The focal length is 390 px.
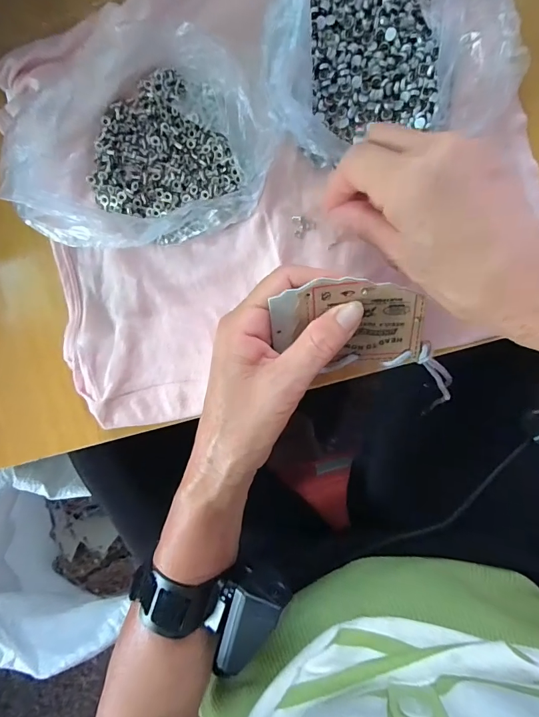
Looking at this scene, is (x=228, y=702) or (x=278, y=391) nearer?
(x=278, y=391)

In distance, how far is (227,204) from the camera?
0.837 ft

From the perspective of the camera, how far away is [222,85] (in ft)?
0.74

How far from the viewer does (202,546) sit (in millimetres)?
231

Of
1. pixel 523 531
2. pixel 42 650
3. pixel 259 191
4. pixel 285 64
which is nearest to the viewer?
pixel 285 64

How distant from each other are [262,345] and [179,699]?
0.24 m

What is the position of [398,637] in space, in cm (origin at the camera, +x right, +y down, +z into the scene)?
(8.7, 18.9, 26.8)

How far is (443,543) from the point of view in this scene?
395mm

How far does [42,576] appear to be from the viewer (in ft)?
2.07

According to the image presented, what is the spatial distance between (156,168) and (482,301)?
0.713 ft

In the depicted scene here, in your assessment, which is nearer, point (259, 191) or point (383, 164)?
point (383, 164)

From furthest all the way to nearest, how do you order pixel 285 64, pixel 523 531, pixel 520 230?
pixel 523 531
pixel 285 64
pixel 520 230

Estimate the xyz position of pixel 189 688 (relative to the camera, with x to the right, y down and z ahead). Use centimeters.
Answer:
(-5.3, 21.7, 26.0)

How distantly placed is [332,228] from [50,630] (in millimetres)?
639

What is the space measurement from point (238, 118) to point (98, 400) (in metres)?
0.20

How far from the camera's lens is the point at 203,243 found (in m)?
0.27

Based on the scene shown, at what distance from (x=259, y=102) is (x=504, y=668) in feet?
1.25

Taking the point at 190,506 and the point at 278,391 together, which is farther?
the point at 190,506

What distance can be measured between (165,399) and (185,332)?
0.159ft

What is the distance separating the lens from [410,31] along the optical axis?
23.7 cm

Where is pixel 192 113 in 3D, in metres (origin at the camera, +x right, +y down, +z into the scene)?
(-0.051, -0.161, 0.251)

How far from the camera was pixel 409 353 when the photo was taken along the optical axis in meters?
0.23

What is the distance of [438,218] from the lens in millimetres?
175
